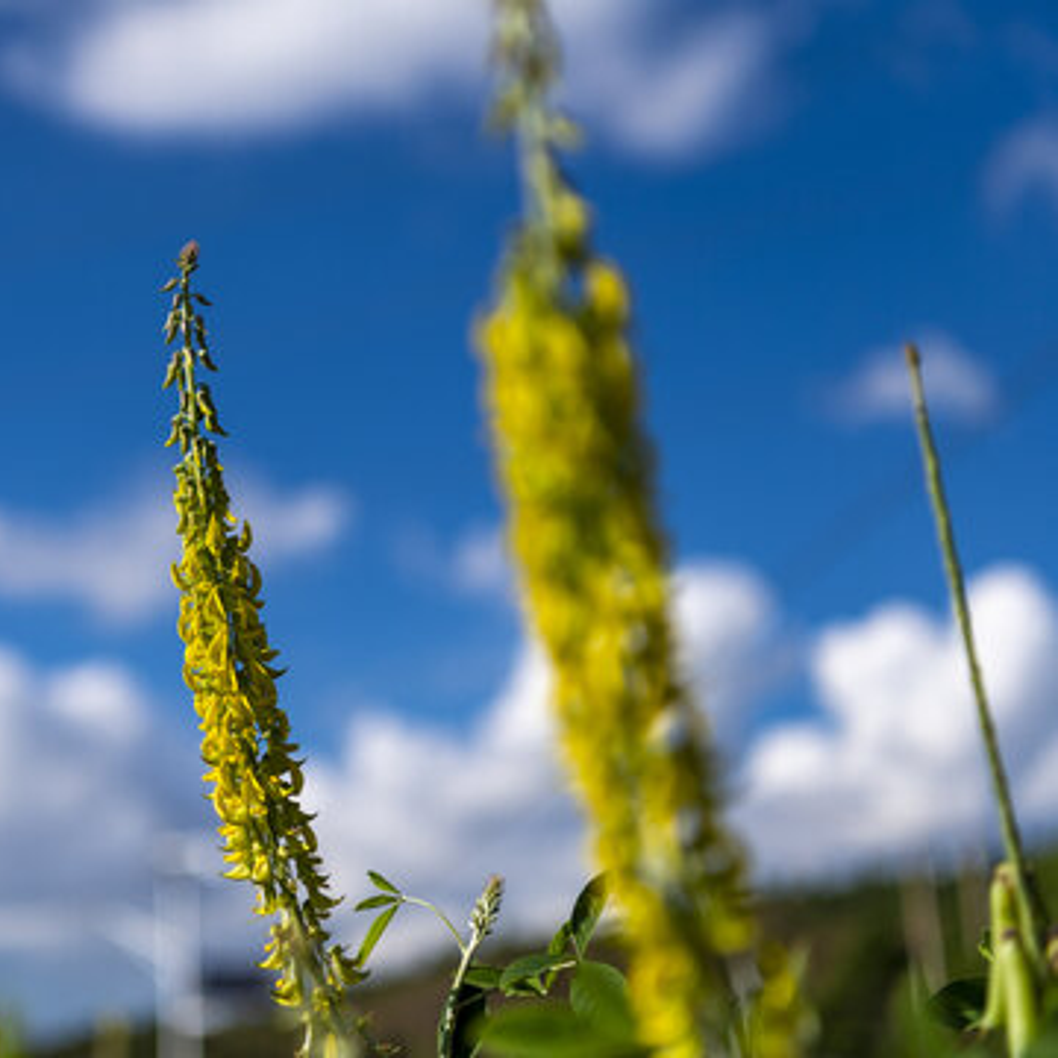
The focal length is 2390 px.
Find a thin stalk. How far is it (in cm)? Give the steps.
Pixel: (977, 665)
Edge pixels: (906, 348), (1035, 953)
Size in pixels = √((1035 - 906)² + (953 - 348)²) = 619 px
Physical size ≈ 17.0 cm
Distance = focal length · physical size / size in pixels = 2390 · 17.0 / 619 = 65.6 cm
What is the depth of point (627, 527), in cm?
58.5
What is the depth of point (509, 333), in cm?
60.9
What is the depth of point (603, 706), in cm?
57.8
